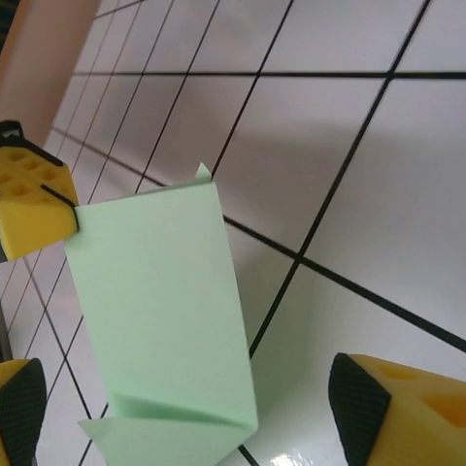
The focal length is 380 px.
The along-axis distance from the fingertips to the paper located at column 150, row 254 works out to 8 cm.
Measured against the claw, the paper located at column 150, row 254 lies left.
